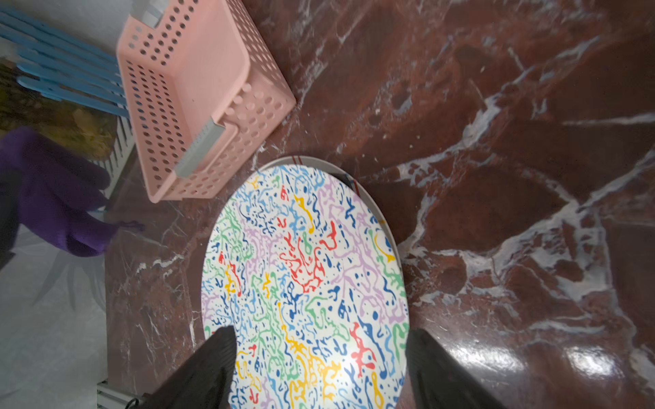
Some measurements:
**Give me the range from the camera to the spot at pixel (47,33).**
Roughly 0.445 meters

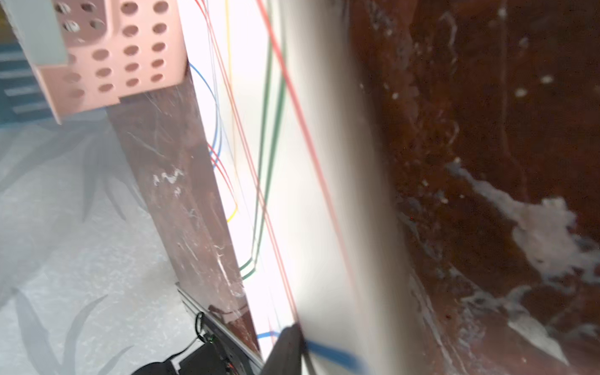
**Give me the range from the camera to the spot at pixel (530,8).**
Roughly 0.059 meters

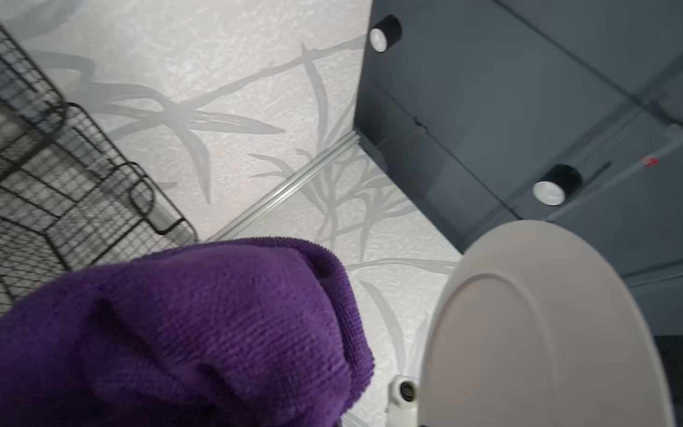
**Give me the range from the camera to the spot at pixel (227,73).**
Roughly 0.514 meters

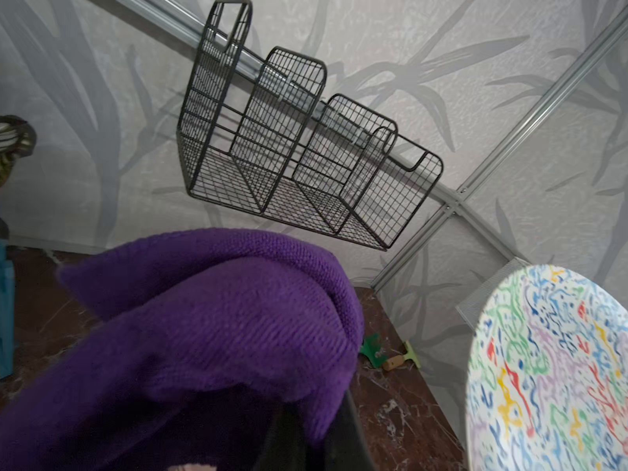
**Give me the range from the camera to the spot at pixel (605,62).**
Roughly 0.610 meters

